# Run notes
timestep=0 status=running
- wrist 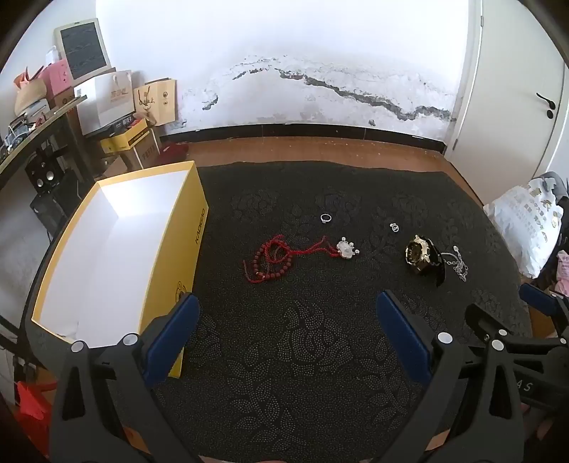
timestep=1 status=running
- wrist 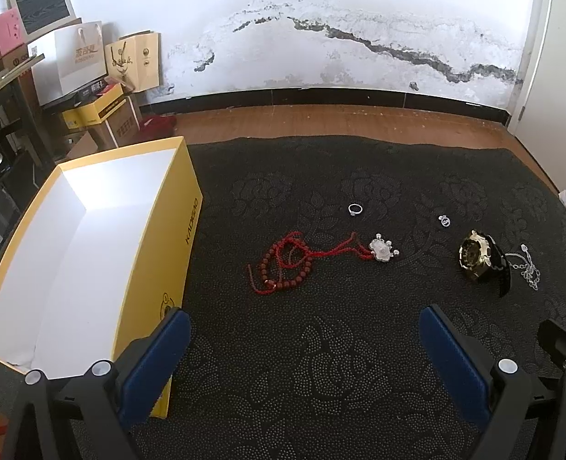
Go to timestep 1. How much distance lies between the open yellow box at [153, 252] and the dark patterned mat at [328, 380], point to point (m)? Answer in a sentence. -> It comes to 0.200 m.
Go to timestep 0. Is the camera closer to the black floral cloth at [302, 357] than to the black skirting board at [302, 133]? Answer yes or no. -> Yes
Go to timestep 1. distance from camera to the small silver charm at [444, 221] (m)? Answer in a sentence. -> Its depth is about 0.347 m.
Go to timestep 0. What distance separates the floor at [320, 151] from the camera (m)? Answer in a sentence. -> I'd estimate 1.397 m.
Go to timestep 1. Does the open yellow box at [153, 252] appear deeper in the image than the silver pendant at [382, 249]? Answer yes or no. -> No
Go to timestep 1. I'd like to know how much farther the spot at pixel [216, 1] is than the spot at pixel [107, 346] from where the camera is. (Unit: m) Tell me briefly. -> Around 0.813 m, I think.
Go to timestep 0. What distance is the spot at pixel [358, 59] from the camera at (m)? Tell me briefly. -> Roughly 1.072 m from the viewpoint.
